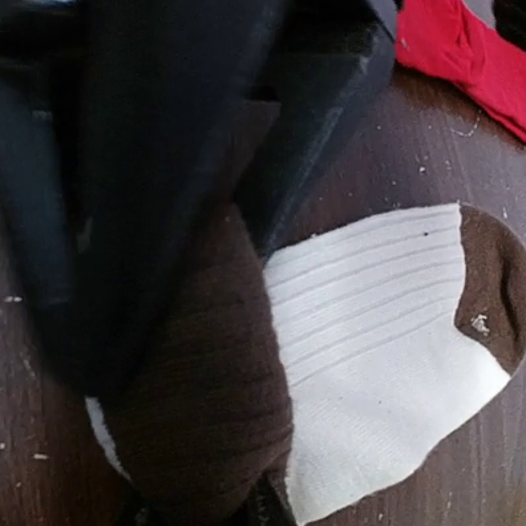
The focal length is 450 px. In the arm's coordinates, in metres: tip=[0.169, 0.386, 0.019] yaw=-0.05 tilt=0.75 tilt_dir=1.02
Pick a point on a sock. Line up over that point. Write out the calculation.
Sock: at (404, 310)
Going straight down, the gripper lands at: (203, 492)
Offset right in the picture ≈ 0.073 m
Offset up in the picture ≈ 0.044 m
Picture right, in the arm's axes = (cos(yaw), sin(yaw)) = (cos(-0.05), sin(-0.05)) = (0.999, -0.050)
Picture up, in the arm's axes = (-sin(yaw), cos(yaw)) = (0.050, 0.999)
Move = offset right × picture right + offset up × picture up = 0.073 × (0.999, -0.050) + 0.044 × (0.050, 0.999) = (0.075, 0.040) m
Target = tip + move = (0.169, 0.386) + (0.075, 0.040) = (0.244, 0.426) m
Length of the move = √(0.075² + 0.040²) = 0.085 m
Already lined up (within 0.02 m)? 0.085 ≥ 0.02, so no
